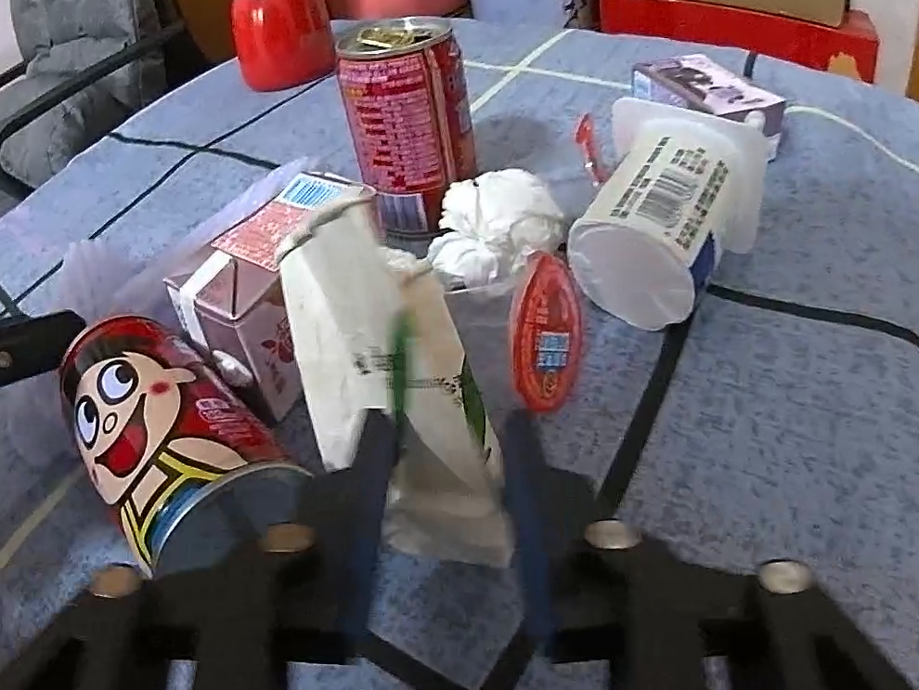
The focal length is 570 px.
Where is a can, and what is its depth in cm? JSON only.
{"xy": [401, 74], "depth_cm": 20.1}
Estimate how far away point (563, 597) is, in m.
0.067
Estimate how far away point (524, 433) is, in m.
0.107
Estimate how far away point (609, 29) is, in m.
0.717
